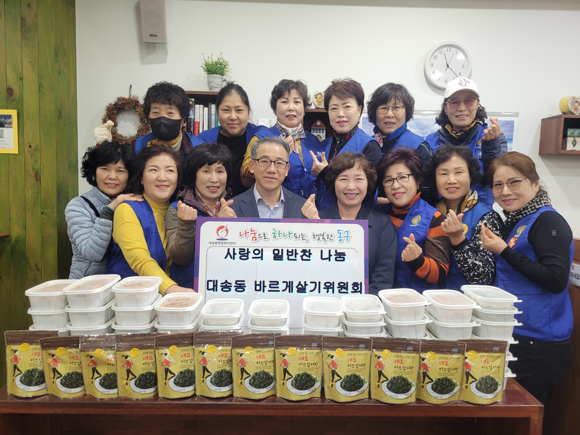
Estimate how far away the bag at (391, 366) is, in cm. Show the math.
Endpoints: (395, 337), (395, 403)
True size ≈ 19.0 cm
Size in the image = 403 − 337 = 66 px
Focal length ≈ 440 px
Distance = focal length × true size / size in the image = 440 × 19.0 / 66 = 126.7 cm
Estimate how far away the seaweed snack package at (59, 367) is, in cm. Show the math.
Endpoints: (59, 336), (65, 397)
True size ≈ 17.6 cm
Size in the image = √((65 − 59)² + (397 − 336)²) = 61 px
Distance = focal length × true size / size in the image = 440 × 17.6 / 61 = 127.0 cm
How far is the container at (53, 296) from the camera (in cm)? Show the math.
Endpoints: (31, 308), (75, 279)
True size ≈ 17.1 cm
Size in the image = √((75 − 31)² + (308 − 279)²) = 53 px
Distance = focal length × true size / size in the image = 440 × 17.1 / 53 = 142.0 cm
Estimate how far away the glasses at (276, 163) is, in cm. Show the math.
Endpoints: (254, 159), (288, 162)
True size ≈ 15.3 cm
Size in the image = √((288 − 254)² + (162 − 159)²) = 34 px
Distance = focal length × true size / size in the image = 440 × 15.3 / 34 = 198.0 cm
